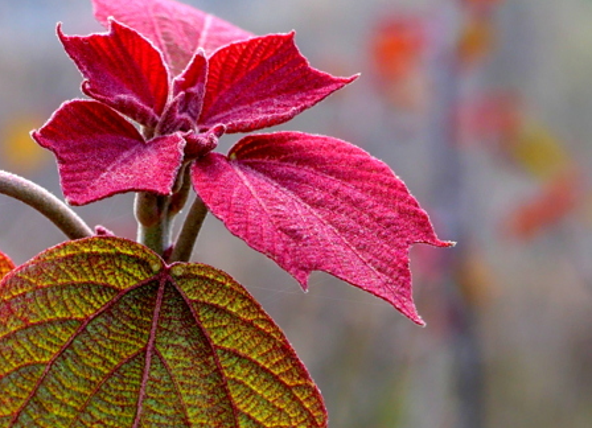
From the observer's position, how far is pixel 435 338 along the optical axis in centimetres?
210

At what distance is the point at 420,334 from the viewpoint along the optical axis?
7.87 feet

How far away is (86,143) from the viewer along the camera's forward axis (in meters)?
0.34

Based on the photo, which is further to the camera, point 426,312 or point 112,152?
point 426,312

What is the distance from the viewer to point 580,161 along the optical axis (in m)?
4.19

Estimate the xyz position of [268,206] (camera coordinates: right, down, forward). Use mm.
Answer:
(-8, -2, 316)

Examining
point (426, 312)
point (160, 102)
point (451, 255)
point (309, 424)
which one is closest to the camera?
point (309, 424)

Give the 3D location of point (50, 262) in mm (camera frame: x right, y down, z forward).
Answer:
(-69, 14, 303)

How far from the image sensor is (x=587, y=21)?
6.14 metres

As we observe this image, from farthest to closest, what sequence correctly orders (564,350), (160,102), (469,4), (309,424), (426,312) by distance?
(564,350) > (426,312) > (469,4) > (160,102) > (309,424)

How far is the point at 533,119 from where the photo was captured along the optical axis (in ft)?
13.8

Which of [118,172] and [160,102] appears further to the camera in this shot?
[160,102]

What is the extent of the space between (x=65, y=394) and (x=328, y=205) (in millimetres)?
97

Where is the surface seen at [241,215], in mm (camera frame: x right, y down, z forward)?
(-16, 1, 303)

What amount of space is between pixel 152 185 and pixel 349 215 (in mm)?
63

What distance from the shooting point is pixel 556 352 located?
332cm

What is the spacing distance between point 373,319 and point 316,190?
7.79 ft

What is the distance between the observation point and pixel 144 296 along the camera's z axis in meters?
0.32

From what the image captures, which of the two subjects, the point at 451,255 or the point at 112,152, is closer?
the point at 112,152

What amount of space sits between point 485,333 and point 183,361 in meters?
3.15

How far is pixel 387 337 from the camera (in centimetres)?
233

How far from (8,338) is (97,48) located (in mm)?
105

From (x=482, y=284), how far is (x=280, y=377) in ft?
5.91
